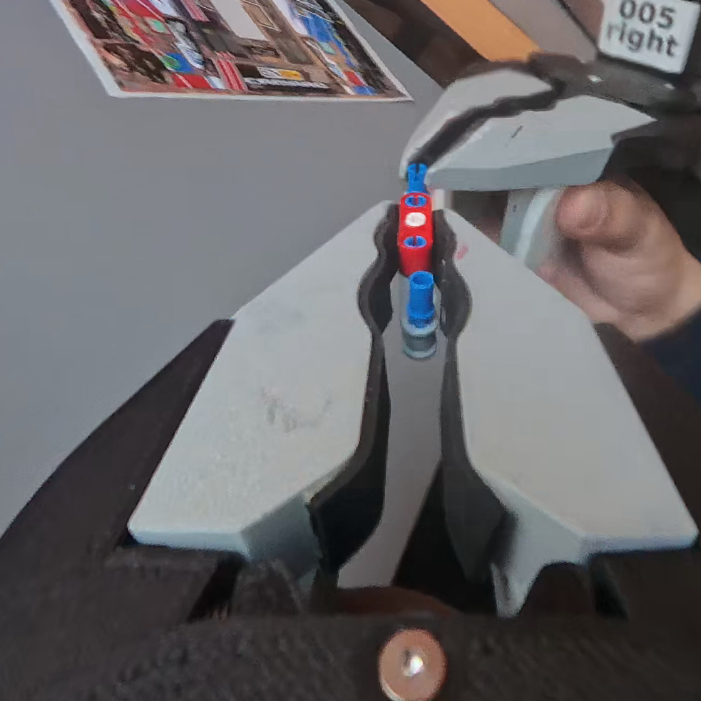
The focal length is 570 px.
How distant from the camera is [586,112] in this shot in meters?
0.172

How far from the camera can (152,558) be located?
69 millimetres

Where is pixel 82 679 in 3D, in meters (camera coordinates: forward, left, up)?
(0.057, 0.022, -0.027)

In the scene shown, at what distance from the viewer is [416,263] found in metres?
0.123

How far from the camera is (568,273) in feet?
0.831

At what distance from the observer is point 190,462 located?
0.255ft

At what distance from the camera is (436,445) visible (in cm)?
22.3

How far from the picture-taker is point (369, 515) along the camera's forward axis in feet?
0.270

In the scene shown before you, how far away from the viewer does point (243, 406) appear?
0.276 ft

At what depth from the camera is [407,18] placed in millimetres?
404

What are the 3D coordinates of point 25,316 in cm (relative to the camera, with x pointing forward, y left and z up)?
(17.3, 8.9, 1.2)
